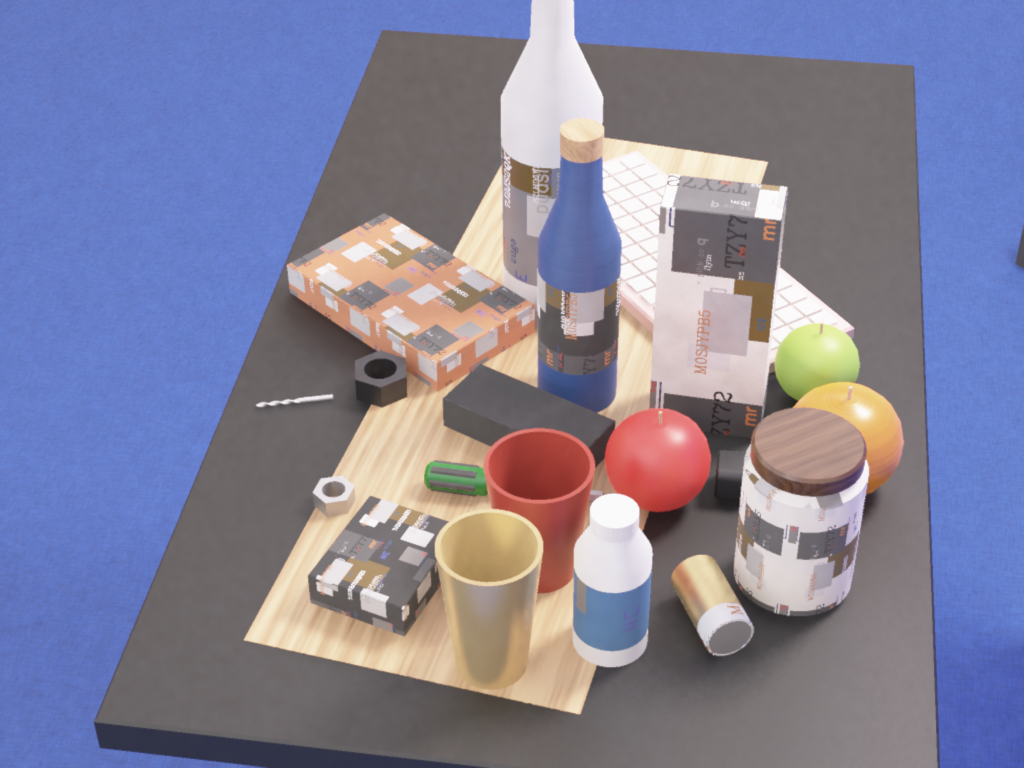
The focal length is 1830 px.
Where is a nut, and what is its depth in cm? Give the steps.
Location: (380, 379)
Edge pixels: (355, 379), (406, 379)
Size in pixels = 406 - 355 = 51 px
True size ≈ 3.8 cm
Depth = focal length × true size / size in pixels = 1830 × 3.8 / 51 = 136.4 cm
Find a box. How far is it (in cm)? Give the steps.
Location: (716, 300)
Edge pixels: (655, 300), (774, 312)
Size in pixels = √((774 - 655)² + (312 - 300)²) = 120 px
True size ≈ 8.3 cm
Depth = focal length × true size / size in pixels = 1830 × 8.3 / 120 = 126.6 cm
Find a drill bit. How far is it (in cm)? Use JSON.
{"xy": [297, 400], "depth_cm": 138.0}
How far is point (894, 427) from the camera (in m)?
1.262
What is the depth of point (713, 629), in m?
1.164
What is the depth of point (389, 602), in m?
1.184
